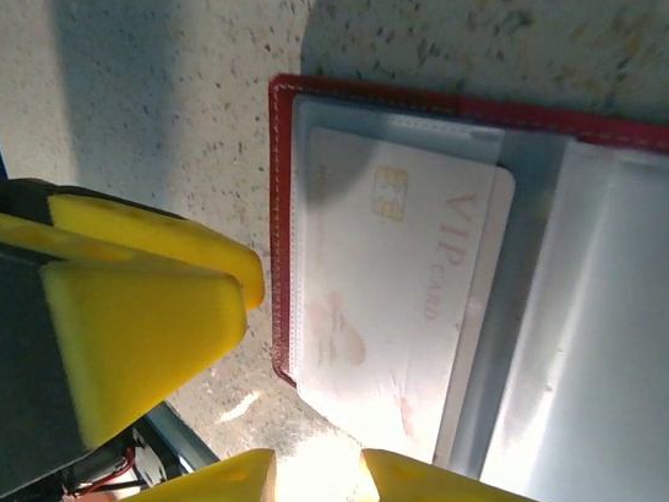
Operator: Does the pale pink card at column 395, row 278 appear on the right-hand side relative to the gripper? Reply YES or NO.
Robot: YES
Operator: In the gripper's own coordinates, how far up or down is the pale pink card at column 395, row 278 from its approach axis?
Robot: 26 mm up.
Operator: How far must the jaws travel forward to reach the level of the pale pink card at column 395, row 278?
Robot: About 34 mm.
